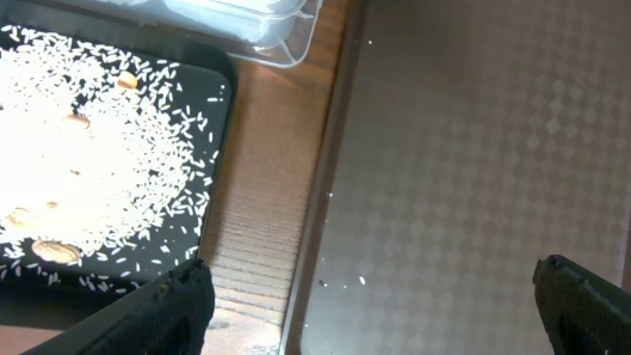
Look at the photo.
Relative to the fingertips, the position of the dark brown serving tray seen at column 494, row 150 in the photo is higher.
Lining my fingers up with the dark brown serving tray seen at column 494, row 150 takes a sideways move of 10.4 centimeters right.
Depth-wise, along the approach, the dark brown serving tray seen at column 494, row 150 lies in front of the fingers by 22.0 centimeters.
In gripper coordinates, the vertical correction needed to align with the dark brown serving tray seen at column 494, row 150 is 7.9 centimeters down.
